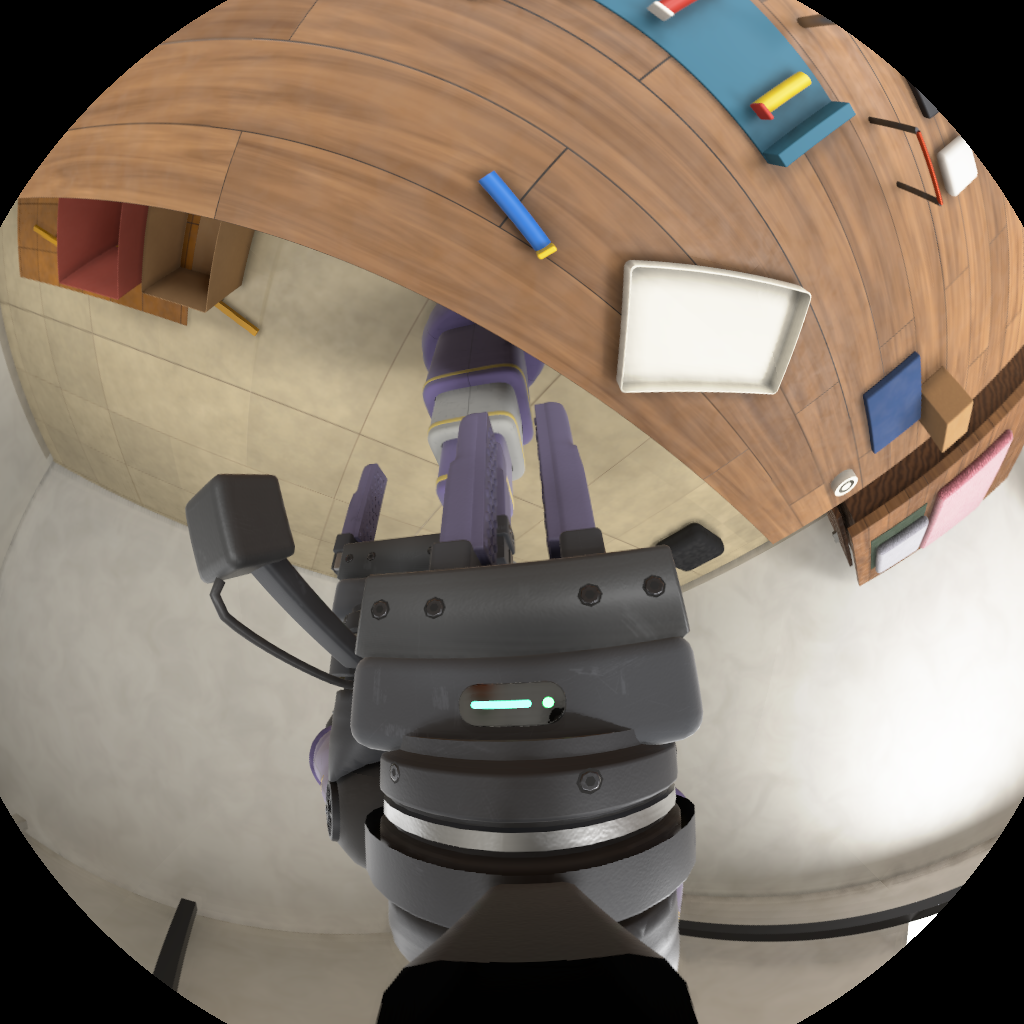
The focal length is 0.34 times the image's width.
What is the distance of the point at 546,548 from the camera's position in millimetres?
2506

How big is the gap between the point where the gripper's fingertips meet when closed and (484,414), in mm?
13

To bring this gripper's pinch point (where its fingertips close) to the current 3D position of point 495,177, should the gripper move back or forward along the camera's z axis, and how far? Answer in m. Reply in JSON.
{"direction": "forward", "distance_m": 0.128}

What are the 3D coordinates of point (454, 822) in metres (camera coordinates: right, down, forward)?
(-0.009, 0.046, 0.038)

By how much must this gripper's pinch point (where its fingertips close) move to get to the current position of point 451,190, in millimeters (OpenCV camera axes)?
(-69, -328, 149)

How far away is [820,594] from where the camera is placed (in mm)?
2037

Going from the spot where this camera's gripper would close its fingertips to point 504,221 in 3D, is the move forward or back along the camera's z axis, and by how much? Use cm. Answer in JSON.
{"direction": "forward", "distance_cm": 18.6}

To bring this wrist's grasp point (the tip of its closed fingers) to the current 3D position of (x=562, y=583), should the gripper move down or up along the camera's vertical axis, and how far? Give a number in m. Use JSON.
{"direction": "down", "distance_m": 0.046}

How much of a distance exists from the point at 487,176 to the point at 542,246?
0.106 metres

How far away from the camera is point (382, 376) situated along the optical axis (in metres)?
1.311

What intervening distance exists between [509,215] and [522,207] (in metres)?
0.017

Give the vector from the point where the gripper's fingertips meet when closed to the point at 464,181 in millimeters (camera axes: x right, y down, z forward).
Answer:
(-54, -334, 141)

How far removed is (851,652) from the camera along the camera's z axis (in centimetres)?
164.0

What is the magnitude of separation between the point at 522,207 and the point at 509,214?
1.7 cm

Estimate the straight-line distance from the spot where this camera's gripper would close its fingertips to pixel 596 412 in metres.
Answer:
1.494

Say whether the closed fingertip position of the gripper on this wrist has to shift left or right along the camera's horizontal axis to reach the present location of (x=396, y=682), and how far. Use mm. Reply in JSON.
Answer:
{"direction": "left", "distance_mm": 23}

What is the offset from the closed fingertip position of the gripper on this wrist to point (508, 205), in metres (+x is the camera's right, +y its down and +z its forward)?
(-0.005, -0.300, 0.155)

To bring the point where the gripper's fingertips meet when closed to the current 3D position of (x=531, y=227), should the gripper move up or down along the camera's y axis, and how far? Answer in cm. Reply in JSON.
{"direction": "up", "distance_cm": 28.5}

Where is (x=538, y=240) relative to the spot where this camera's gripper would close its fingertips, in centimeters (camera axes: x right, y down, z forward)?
(2.9, -27.5, 19.1)

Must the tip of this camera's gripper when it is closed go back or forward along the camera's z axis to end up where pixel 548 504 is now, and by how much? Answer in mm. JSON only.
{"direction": "back", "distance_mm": 33}
